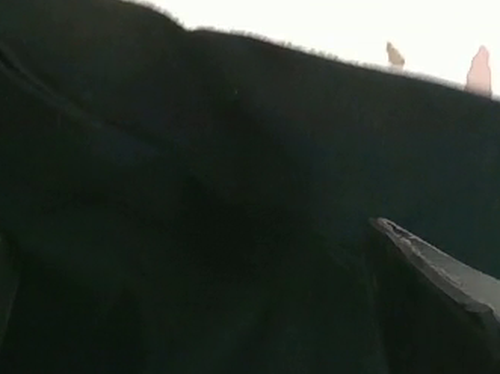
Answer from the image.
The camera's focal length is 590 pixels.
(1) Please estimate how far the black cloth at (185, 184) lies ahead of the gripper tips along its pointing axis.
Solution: 2.2 cm
